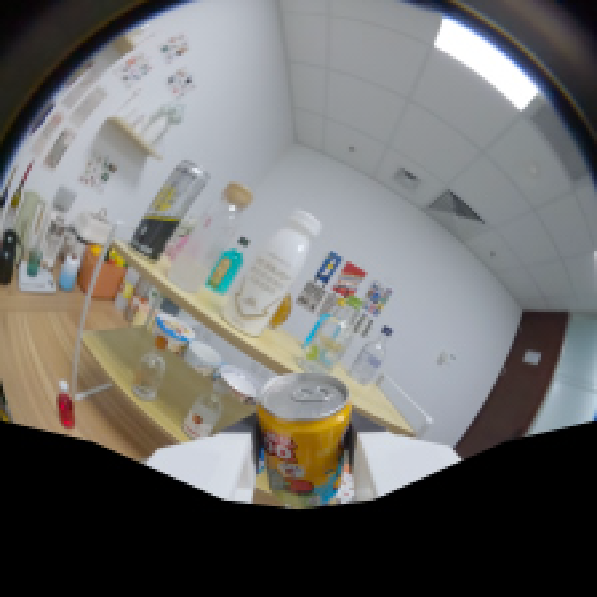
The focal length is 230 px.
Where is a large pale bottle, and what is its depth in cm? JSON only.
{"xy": [275, 273], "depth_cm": 23.8}
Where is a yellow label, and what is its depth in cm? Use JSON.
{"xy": [166, 203], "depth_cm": 24.6}
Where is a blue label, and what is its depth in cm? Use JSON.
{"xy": [227, 267], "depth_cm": 35.3}
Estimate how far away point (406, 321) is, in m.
2.018
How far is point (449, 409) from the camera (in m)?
1.964
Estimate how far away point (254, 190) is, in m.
2.106
